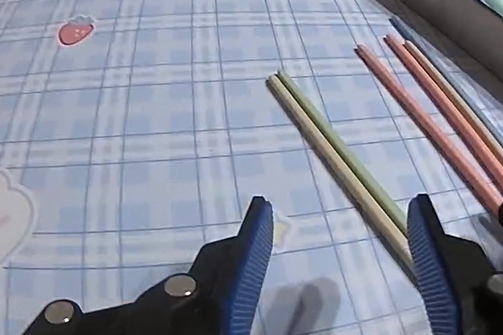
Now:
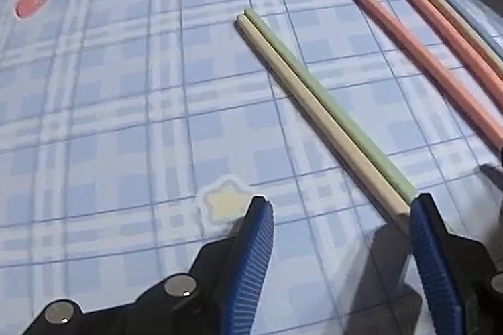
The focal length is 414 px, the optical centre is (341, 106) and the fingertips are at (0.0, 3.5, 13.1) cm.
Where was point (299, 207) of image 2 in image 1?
[326, 236]
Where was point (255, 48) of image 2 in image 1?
[283, 104]
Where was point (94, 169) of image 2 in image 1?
[147, 191]
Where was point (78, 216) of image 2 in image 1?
[133, 230]
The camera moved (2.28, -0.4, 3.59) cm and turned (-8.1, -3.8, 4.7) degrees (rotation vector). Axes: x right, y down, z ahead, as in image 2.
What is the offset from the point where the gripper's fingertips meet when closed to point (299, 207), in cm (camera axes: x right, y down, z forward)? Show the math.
Match in image 1: (326, 236)
Lens distortion: small
With the camera's turn undone = (326, 236) rotated by (8.1, 3.8, -4.7) degrees = (362, 174)
Shift in x = 362 - 299 = 63 px
Pixels from centre = 362 - 341 = 21 px
Depth = (focal length · move right - pixels from centre · move ahead) / shift = (414 · 2.28 - 21 · 3.59) / 63 = (943.92 - 75.39) / 63 = 868.53 / 63 = 13.8 cm
Right of the camera = (x - centre x) · depth / focal length = (299 - 341) · 13.8 / 414 = -1.4 cm
Down from the camera = (y - centre y) · depth / focal length = (207 - 106) · 13.8 / 414 = 3.4 cm
Offset = (right, down, depth) - fingertips = (-1.4, 3.4, 13.8) - (0.0, 3.5, 13.1) = (-1.4, -0.1, 0.7) cm
Between the fingers? maybe
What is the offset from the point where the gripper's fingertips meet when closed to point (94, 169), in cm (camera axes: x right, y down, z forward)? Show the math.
Match in image 1: (147, 191)
Lens distortion: too large to triangulate
Depth ≈ 13.3 cm
Right of the camera ≈ -9.2 cm
Down from the camera ≈ 2.3 cm
Offset = (right, down, depth) - fingertips = (-9.2, 2.3, 13.3) - (0.0, 3.5, 13.1) = (-9.2, -1.2, 0.2) cm
Between the fingers? no
